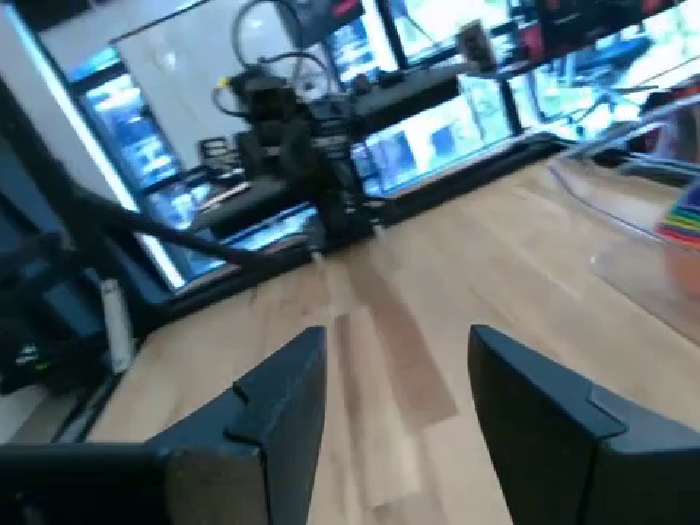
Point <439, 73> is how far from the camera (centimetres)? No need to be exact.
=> roughly 108cm
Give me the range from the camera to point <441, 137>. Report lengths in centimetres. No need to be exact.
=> roughly 271cm
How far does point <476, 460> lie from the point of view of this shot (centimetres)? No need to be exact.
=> roughly 31cm
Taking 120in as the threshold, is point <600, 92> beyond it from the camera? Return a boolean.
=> false
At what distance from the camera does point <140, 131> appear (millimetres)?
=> roughly 2870mm
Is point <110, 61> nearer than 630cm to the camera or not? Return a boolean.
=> true
